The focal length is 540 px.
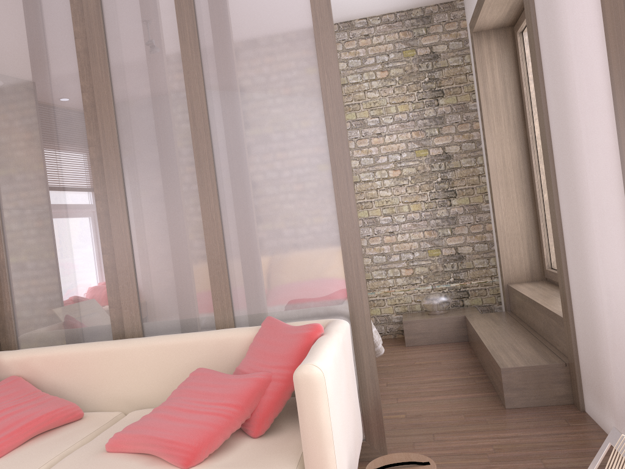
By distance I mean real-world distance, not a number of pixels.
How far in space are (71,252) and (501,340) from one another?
2869 mm

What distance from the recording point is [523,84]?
185 inches

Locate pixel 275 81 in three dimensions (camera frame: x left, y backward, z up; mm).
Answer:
(186, -2733, 772)

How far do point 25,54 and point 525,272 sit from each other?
4174 mm

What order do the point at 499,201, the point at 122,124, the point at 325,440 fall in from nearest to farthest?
the point at 325,440 < the point at 122,124 < the point at 499,201

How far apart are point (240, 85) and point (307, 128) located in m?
0.42

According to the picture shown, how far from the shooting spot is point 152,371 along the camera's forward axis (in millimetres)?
2601

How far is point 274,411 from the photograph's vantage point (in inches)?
79.4

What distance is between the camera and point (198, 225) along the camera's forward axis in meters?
2.87

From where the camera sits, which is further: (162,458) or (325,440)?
(162,458)

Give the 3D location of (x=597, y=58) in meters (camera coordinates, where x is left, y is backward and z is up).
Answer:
(-1.25, -2.38, 0.78)

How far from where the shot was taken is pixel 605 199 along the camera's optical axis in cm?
242

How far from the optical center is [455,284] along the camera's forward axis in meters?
5.37

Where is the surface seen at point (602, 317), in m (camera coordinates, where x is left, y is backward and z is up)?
(-1.35, -2.52, -0.39)

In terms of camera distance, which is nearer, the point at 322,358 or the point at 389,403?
the point at 322,358

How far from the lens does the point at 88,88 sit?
298cm

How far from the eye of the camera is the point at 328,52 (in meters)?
2.67

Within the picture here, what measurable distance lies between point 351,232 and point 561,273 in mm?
1261

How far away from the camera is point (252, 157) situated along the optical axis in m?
2.76

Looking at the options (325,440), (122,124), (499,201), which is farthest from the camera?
(499,201)

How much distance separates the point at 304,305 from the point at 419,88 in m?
3.39

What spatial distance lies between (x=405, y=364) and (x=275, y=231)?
2.18 meters

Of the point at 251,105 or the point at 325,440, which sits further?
the point at 251,105
